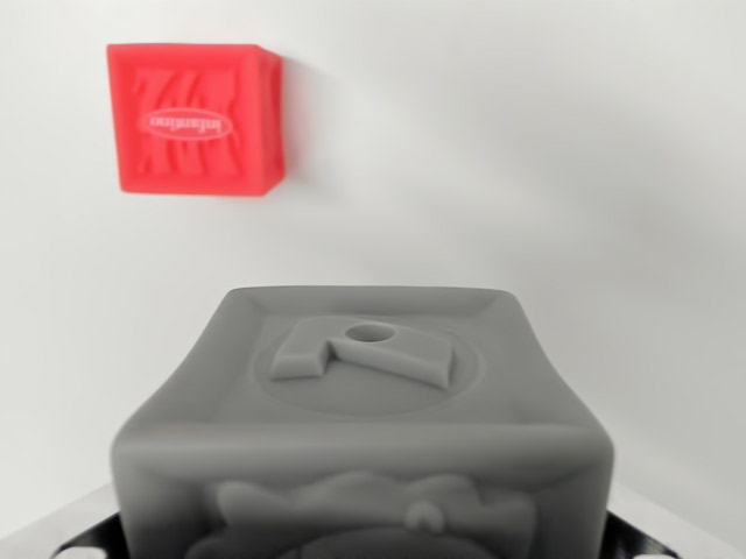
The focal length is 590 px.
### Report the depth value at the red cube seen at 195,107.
Roughly 215 mm.

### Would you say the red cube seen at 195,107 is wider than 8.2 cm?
no

